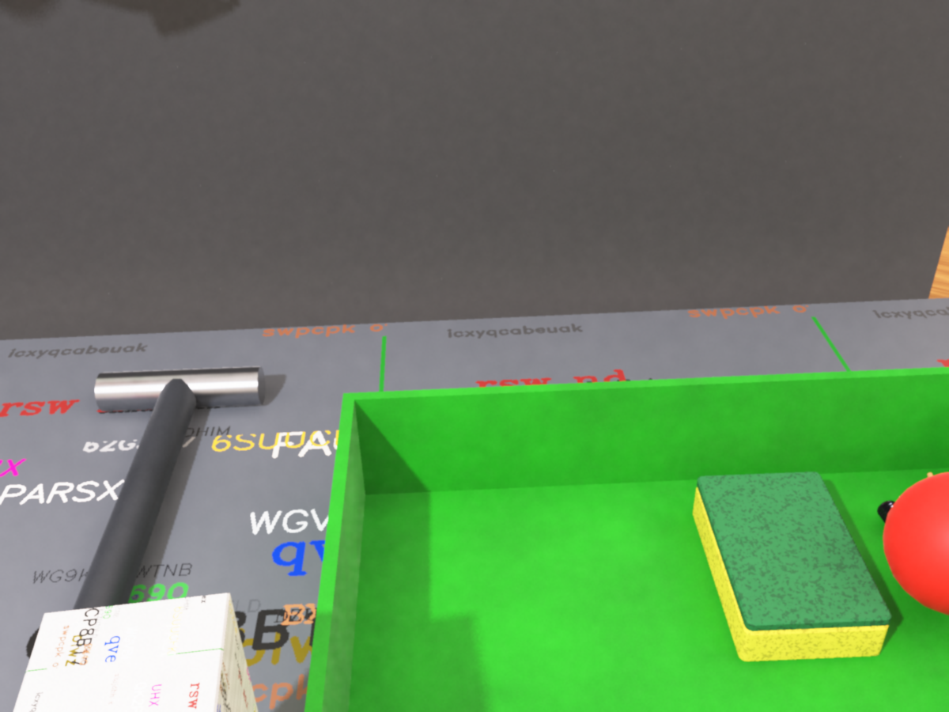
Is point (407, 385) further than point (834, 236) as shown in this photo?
No

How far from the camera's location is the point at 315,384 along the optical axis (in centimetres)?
68.6

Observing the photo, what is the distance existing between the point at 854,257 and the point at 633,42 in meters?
0.28

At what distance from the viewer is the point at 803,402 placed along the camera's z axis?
558 millimetres

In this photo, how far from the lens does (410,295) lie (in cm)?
83.2

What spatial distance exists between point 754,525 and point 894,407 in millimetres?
125

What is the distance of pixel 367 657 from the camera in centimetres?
48.2

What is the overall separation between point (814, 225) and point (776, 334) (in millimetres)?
140

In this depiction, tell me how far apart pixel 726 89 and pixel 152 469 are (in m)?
0.51

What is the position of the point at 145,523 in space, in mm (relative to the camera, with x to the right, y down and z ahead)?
(-187, 95, 543)

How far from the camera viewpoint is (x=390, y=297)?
2.730ft

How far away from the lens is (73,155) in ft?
2.45

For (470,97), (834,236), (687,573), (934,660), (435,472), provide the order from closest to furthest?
(934,660) < (687,573) < (435,472) < (470,97) < (834,236)

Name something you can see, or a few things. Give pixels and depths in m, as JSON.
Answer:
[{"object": "hammer", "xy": [153, 461], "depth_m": 0.581}]

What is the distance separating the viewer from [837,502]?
1.863ft

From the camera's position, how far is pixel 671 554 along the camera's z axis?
1.757 ft

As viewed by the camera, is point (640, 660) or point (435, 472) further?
point (435, 472)

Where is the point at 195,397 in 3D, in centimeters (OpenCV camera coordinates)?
(-19.0, 2.8, 65.2)
